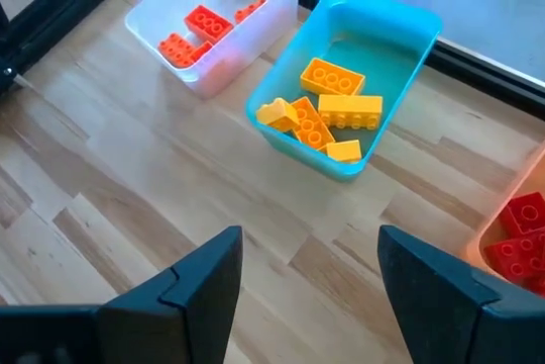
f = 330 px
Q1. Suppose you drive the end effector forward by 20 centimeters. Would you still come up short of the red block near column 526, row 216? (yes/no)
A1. No

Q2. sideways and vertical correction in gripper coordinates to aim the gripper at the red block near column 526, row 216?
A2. Right: 20.4 centimeters / down: 7.3 centimeters

